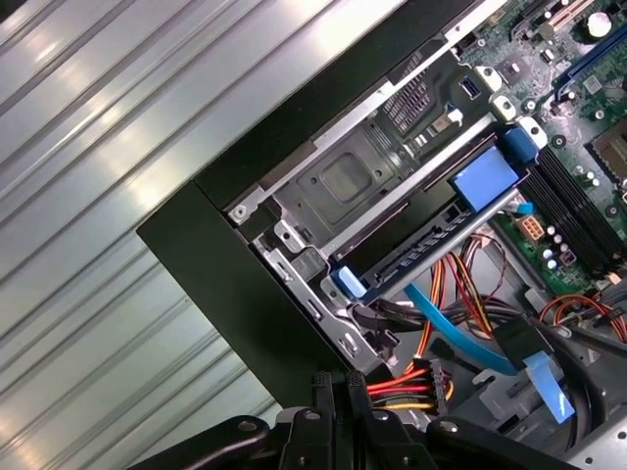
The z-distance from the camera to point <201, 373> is 355 mm.
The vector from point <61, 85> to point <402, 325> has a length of 358 mm.
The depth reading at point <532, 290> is 335 mm.
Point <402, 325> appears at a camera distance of 276 mm.
